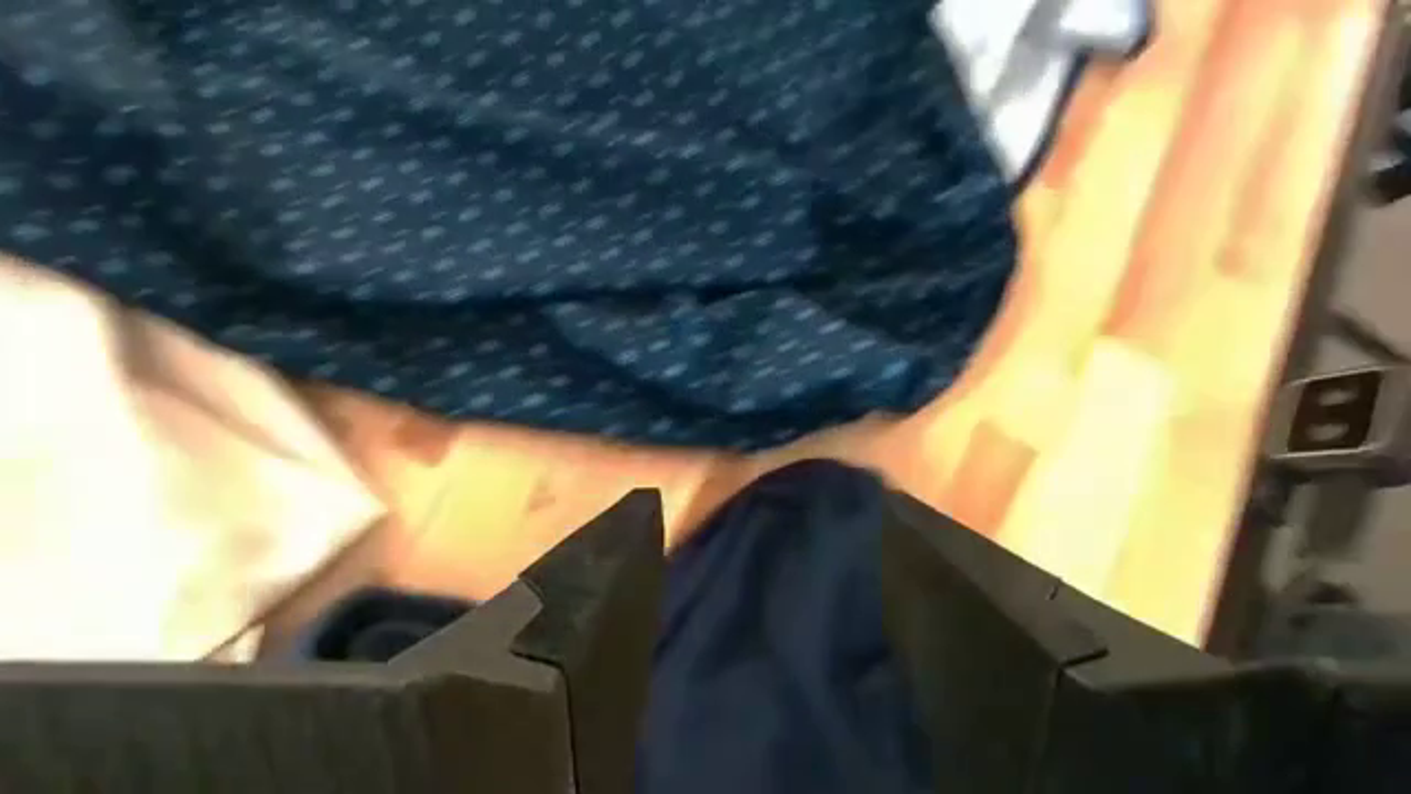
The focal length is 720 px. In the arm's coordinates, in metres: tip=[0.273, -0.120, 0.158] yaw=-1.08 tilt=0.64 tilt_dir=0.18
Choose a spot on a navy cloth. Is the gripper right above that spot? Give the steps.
Navy cloth: pixel (620, 219)
Going straight down, the gripper lands at: (643, 565)
Offset right in the picture ≈ -0.014 m
Offset up in the picture ≈ 0.130 m
Picture right, in the arm's axes = (cos(yaw), sin(yaw)) = (cos(-1.08), sin(-1.08)) = (0.471, -0.882)
Picture up, in the arm's axes = (-sin(yaw), cos(yaw)) = (0.882, 0.471)
Move = offset right × picture right + offset up × picture up = -0.014 × (0.471, -0.882) + 0.130 × (0.882, 0.471) = (0.108, 0.074) m
Goal = tip + move = (0.273, -0.120) + (0.108, 0.074) = (0.381, -0.046) m
Distance to move = √(0.108² + 0.074²) = 0.131 m
Lined up (within 0.02 m)? 0.131 ≥ 0.02, so no
